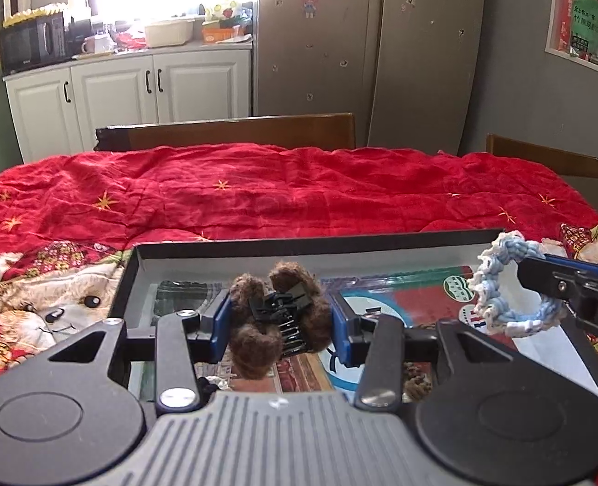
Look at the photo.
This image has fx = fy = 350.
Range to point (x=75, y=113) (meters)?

It's roughly 1.386 m from the lens.

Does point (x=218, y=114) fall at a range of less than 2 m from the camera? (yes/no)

Yes

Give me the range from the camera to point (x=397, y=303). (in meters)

Estimated at 0.253 m.

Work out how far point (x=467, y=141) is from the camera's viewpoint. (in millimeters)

I'd estimate 1428 mm.

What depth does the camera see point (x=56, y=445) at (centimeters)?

4.0 cm from the camera.

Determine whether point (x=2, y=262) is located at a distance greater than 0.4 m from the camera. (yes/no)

No

